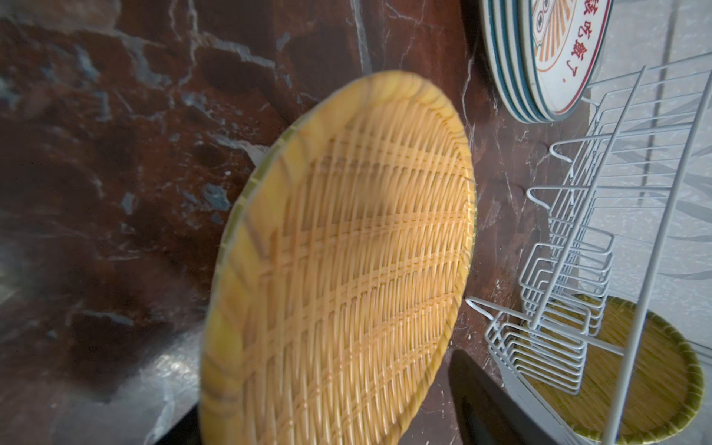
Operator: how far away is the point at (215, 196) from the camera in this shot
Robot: Approximately 9.7 cm.
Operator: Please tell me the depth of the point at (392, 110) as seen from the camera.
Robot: About 10.5 cm from the camera.
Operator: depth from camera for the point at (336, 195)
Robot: That's 10.1 cm.
